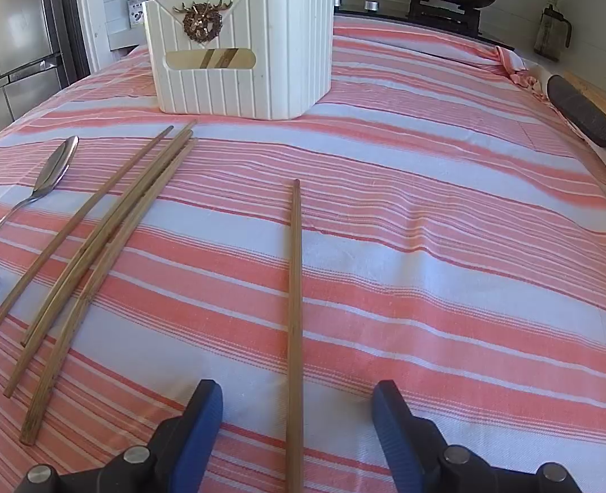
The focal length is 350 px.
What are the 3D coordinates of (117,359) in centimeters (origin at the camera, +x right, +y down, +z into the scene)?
(-7.6, 4.4, 12.2)

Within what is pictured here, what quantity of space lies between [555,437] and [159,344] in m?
0.17

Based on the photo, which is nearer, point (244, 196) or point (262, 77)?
point (244, 196)

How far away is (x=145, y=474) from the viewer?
0.06 metres

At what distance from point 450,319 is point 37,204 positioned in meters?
0.29

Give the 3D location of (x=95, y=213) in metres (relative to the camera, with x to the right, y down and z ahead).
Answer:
(-0.132, -0.025, 0.195)

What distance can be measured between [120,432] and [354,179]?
0.623ft

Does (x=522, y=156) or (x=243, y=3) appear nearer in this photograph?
(x=243, y=3)

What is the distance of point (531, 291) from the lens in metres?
0.15

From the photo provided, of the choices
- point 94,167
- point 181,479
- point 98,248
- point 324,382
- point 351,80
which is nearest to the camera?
point 181,479

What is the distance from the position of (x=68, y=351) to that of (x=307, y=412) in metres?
0.11

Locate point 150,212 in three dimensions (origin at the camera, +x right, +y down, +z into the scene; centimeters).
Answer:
(-9.0, -2.2, 19.2)

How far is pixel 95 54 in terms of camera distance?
70.4 centimetres

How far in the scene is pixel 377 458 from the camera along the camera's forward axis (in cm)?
9.9

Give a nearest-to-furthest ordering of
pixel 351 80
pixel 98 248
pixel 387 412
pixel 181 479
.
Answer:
pixel 181 479 < pixel 387 412 < pixel 98 248 < pixel 351 80

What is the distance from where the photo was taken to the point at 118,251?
167 millimetres

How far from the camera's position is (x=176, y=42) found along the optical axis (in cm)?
25.8

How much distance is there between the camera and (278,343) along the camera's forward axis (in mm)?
132

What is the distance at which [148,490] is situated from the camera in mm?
57

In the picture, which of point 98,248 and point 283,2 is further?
point 283,2

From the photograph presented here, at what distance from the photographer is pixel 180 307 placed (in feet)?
0.47

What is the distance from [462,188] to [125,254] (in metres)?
0.21

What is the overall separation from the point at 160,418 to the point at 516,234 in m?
0.21
